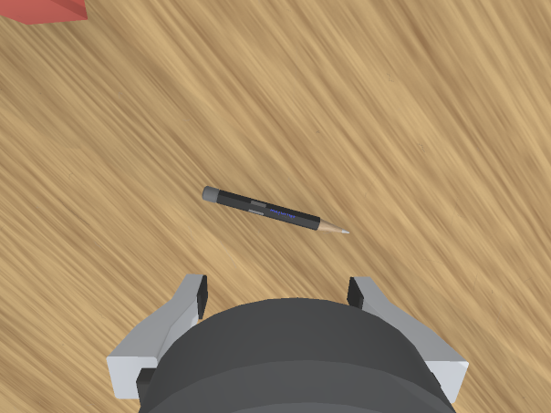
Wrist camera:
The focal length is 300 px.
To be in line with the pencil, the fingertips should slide 4 mm to the left.
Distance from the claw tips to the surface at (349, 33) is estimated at 143 mm.
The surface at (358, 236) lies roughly 78 mm from the fingertips.
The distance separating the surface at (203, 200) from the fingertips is 81 mm.
